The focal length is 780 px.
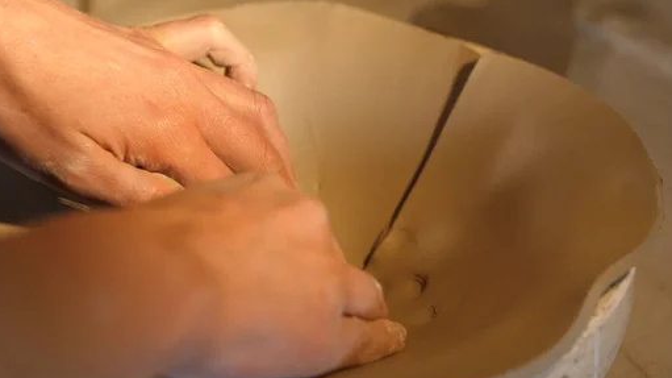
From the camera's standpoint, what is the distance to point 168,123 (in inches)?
21.0

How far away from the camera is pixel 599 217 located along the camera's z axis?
0.51 metres

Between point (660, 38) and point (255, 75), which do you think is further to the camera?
point (660, 38)

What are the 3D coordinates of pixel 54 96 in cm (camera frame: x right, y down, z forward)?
(-19, -6, 52)

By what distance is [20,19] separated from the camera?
522 mm

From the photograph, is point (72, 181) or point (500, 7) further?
point (500, 7)

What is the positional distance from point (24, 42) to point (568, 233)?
384mm

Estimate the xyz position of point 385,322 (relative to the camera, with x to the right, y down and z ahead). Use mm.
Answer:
(31, 82, 476)

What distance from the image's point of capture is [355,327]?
0.43 metres

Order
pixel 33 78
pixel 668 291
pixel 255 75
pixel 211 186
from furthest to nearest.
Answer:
pixel 668 291 → pixel 255 75 → pixel 33 78 → pixel 211 186

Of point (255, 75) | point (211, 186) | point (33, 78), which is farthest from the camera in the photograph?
point (255, 75)

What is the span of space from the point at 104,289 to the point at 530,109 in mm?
418

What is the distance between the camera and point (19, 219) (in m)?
0.55

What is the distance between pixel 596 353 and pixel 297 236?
215 millimetres

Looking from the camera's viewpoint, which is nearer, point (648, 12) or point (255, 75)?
point (255, 75)

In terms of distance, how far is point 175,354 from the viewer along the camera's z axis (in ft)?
1.03

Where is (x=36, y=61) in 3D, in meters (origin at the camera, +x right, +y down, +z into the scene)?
(-0.20, -0.08, 0.52)

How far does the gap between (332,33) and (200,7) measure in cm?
49

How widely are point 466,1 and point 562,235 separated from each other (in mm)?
721

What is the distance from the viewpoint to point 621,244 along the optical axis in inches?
18.9

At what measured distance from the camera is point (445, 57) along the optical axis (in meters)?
0.70

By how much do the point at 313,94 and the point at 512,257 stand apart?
0.27 metres

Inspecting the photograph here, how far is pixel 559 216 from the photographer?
54 centimetres
